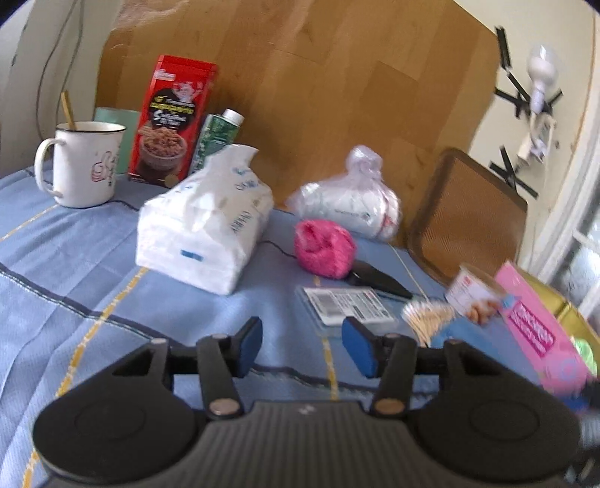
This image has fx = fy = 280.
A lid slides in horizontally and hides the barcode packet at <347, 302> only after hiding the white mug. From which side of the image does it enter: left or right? Left.
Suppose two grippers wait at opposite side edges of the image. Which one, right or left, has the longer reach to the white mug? Right.
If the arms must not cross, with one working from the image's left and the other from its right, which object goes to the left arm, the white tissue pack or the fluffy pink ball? The white tissue pack.
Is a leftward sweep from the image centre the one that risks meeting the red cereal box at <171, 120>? Yes.
